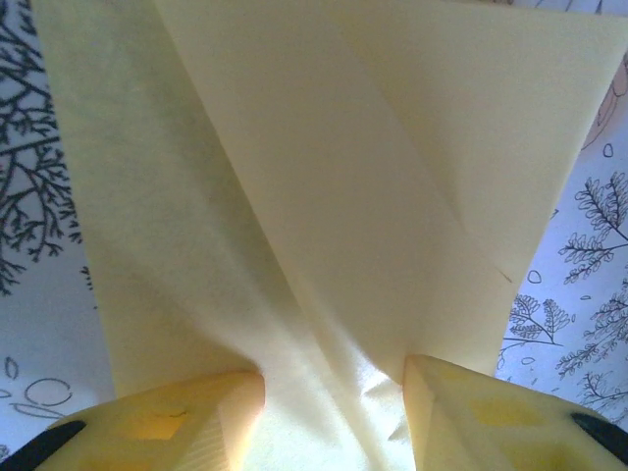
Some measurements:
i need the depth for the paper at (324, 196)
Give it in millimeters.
about 72 millimeters
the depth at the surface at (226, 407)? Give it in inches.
about 3.0 inches
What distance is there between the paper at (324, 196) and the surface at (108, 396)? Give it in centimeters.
about 6.0 centimeters
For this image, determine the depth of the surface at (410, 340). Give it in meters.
about 0.098 meters
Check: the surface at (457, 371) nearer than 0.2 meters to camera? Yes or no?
yes
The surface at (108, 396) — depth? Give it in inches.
about 3.1 inches
